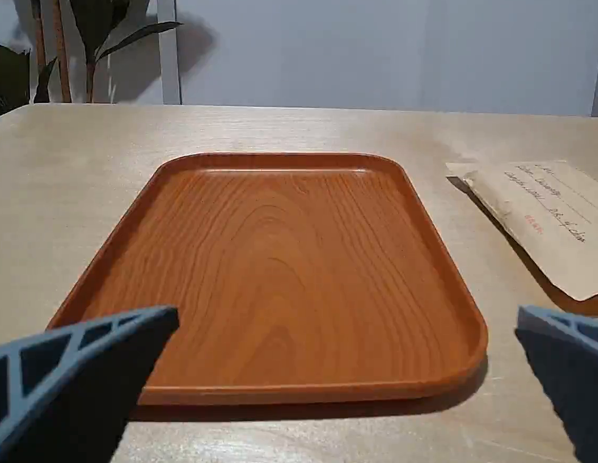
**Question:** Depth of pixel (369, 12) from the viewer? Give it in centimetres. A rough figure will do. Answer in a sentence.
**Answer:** From where the picture was taken, pixel (369, 12) is about 153 cm away.

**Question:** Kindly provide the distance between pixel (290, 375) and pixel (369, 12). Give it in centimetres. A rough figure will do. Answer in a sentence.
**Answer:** Between pixel (290, 375) and pixel (369, 12), the distance is 154 cm.

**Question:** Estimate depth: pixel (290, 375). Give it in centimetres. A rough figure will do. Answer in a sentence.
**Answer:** In camera coordinates, pixel (290, 375) has a depth of 19 cm.

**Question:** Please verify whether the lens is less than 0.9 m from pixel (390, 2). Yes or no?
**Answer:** No

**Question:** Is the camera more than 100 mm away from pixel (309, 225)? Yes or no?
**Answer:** Yes

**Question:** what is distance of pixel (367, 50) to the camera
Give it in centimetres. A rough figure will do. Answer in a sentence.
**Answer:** Relative to the camera, pixel (367, 50) sits at a depth of 158 cm.

